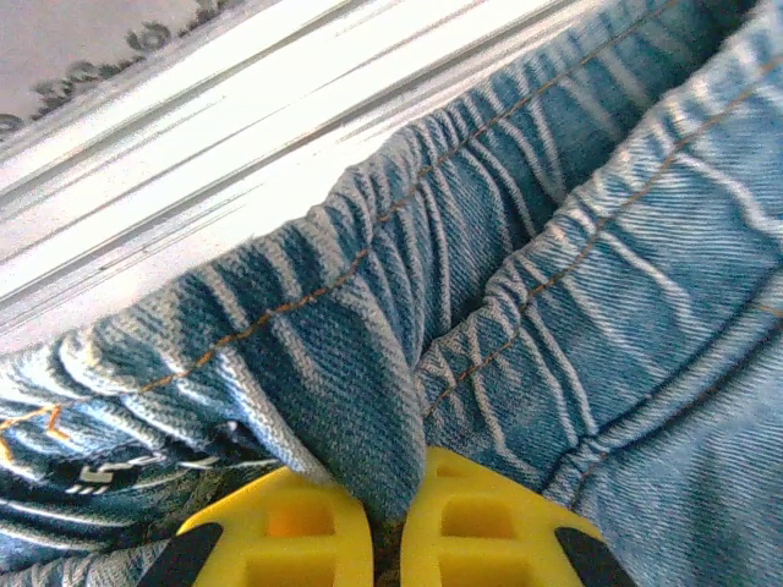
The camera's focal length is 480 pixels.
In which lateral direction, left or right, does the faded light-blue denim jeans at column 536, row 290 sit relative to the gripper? Right.
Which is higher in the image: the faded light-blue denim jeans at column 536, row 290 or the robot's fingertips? The faded light-blue denim jeans at column 536, row 290.
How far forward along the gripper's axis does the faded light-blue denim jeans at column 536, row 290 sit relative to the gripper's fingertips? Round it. 0.03 meters.
